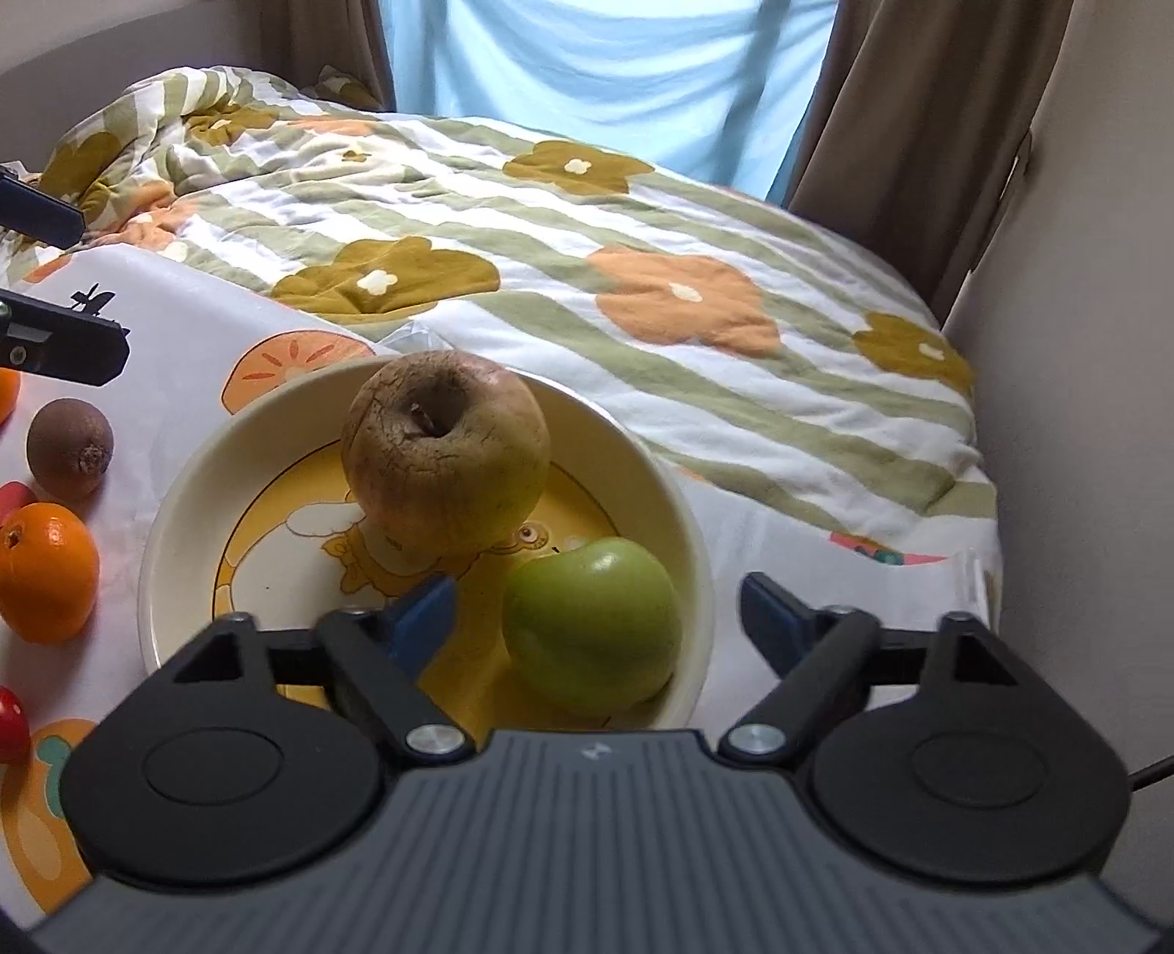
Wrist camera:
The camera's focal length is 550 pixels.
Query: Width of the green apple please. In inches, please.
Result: 2.1
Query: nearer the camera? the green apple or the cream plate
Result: green apple
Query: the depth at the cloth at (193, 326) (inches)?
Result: 10.6
